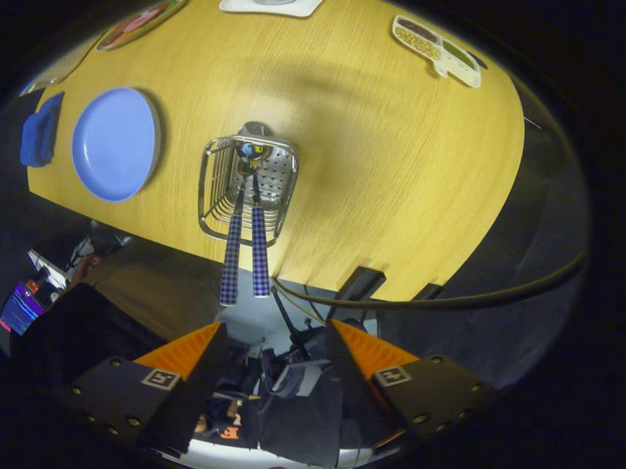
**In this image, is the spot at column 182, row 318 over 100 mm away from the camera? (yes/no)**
yes

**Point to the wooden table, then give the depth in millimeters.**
column 376, row 169, 245 mm

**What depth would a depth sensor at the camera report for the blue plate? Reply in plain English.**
Looks like 180 mm.

